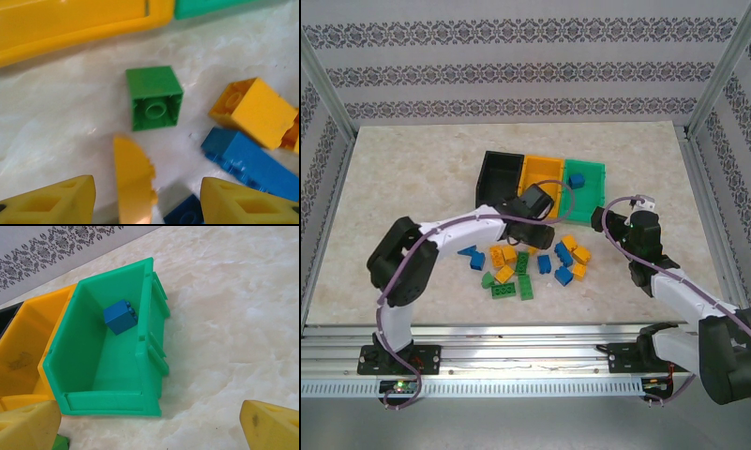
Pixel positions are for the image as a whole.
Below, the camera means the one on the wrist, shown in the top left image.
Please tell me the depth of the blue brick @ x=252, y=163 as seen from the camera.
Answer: 125 mm.
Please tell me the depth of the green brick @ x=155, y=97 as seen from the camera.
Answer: 123 mm.
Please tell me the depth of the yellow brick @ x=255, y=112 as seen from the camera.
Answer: 125 mm.
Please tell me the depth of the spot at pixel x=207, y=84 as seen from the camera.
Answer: 153 mm.
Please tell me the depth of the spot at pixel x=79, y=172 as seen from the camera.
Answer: 138 mm.
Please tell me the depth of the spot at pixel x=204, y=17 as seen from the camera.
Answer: 152 mm.
